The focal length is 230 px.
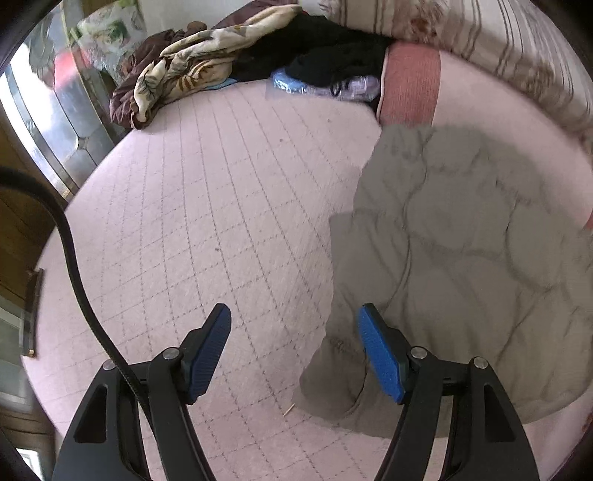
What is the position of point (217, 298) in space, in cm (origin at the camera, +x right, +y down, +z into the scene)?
(-7.4, 4.8, 20.4)

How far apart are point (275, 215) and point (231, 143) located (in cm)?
16.2

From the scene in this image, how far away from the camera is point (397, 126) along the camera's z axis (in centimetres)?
22.2

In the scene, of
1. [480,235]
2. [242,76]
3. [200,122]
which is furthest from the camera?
[242,76]

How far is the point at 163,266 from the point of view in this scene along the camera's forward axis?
0.22 meters

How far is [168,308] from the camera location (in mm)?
196

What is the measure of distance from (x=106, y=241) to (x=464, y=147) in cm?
45.3

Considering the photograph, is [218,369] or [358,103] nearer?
[218,369]

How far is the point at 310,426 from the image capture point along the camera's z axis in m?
0.15

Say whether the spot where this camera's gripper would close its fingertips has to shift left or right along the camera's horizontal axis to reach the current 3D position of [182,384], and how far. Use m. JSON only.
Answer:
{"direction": "left", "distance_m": 0.036}

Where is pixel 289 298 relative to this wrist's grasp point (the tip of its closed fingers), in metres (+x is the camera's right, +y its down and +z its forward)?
(-0.005, 0.012, 0.076)

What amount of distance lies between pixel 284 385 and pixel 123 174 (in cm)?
40.4

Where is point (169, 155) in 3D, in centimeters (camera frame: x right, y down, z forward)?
(-20.8, -15.3, 31.4)

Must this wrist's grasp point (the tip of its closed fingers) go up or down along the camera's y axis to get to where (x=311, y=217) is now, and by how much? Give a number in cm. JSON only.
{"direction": "up", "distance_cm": 6.8}

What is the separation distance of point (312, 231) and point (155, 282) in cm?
17.9

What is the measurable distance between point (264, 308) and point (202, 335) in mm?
122

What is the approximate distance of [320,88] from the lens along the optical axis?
379 mm

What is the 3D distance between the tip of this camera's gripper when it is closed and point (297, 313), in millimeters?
72

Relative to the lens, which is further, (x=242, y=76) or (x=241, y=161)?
(x=242, y=76)

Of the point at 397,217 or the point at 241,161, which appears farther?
the point at 241,161

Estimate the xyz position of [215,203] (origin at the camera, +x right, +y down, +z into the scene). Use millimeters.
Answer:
(-96, -53, 261)

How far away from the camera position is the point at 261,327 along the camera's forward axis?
0.19 meters

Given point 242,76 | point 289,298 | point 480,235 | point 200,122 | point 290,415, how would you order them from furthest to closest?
point 242,76, point 200,122, point 289,298, point 290,415, point 480,235

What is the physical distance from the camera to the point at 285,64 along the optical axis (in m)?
0.40

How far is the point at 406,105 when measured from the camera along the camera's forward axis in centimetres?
33.4

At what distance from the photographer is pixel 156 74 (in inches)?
12.28

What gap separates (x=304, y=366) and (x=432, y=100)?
46.4 cm
